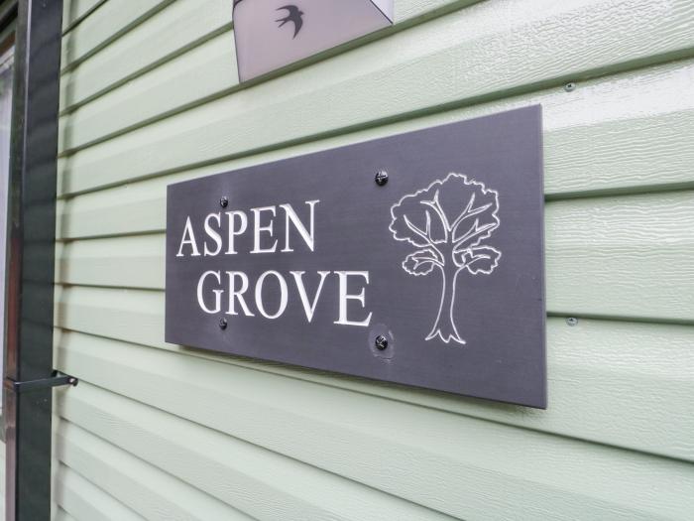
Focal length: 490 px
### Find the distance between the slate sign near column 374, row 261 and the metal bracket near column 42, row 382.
501 mm

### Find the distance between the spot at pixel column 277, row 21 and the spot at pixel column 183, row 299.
244 mm

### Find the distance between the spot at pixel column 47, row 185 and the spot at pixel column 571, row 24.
620 mm

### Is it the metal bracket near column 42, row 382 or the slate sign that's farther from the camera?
the metal bracket

